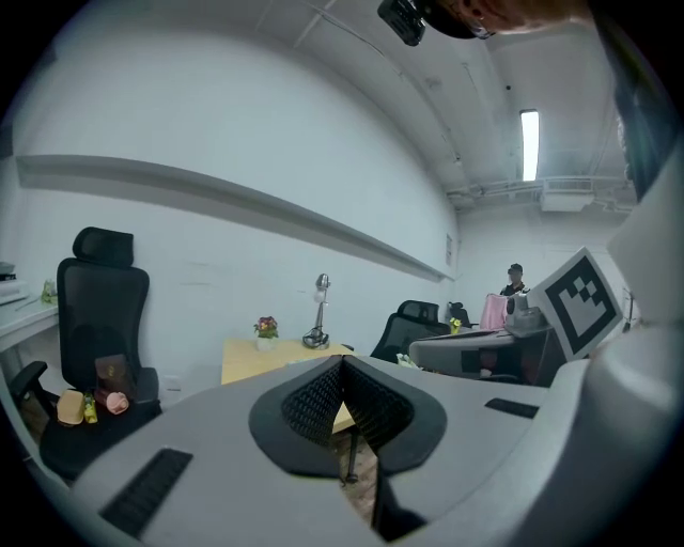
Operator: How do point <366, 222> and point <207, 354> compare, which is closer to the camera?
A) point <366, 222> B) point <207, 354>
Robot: B
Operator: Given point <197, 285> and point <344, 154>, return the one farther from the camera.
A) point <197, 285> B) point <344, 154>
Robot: B
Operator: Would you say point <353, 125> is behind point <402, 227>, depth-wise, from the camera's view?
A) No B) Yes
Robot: A
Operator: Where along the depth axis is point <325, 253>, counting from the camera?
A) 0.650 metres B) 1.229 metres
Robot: B
